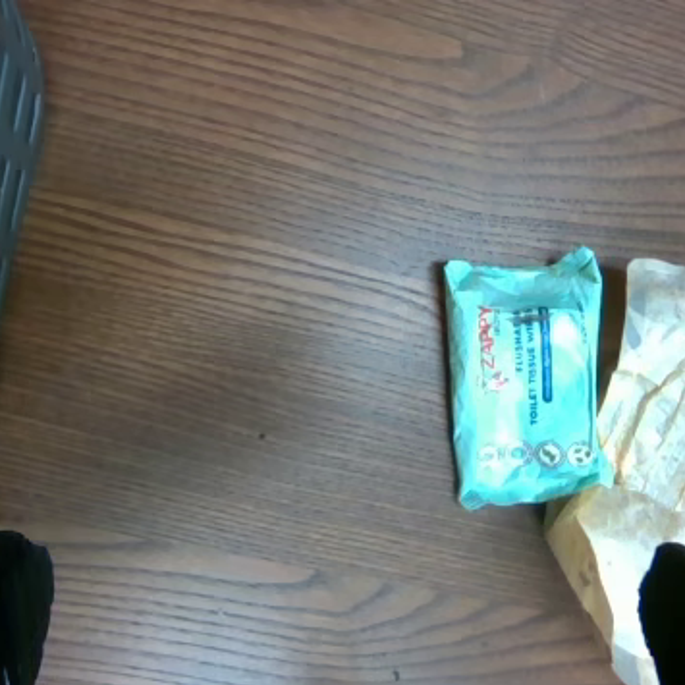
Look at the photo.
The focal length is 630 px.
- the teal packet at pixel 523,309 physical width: 6.9cm.
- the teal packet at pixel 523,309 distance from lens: 30.6cm.
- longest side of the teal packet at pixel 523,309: 11.8cm.
